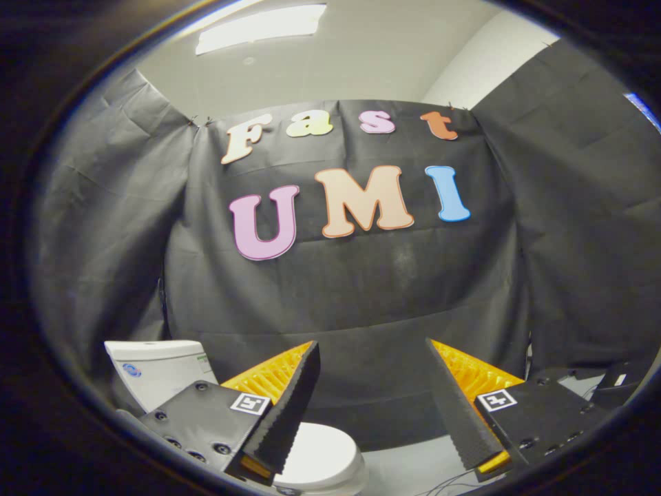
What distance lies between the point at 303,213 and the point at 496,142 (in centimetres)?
104.2

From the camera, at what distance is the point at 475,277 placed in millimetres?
703

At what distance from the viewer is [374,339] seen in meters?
0.674

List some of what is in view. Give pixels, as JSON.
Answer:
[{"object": "white toilet", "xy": [314, 461]}, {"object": "bright rectangular light panel", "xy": [263, 26]}, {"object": "square black-and-white marker tag", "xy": [250, 404]}, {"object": "pale grey floor", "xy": [410, 468]}, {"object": "white ceiling", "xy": [369, 62]}, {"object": "white tank", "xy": [159, 368]}]

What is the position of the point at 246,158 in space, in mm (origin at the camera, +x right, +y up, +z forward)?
(-397, 457, 904)

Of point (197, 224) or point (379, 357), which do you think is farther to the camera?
point (197, 224)

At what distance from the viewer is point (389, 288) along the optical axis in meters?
0.717

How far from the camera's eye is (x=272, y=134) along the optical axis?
0.934 metres

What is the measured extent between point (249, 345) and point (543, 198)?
132.4cm

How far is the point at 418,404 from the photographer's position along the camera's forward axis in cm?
56.9

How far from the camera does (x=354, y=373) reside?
634 millimetres

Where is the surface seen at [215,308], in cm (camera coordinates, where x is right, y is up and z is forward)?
(-43.6, -24.3, 73.4)

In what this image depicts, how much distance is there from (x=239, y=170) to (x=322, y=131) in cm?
41.8

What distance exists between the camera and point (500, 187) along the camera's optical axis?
0.781 meters

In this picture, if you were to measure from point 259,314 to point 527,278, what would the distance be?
107.7 cm

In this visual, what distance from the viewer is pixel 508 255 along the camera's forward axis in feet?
2.325

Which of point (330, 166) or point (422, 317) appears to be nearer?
point (422, 317)
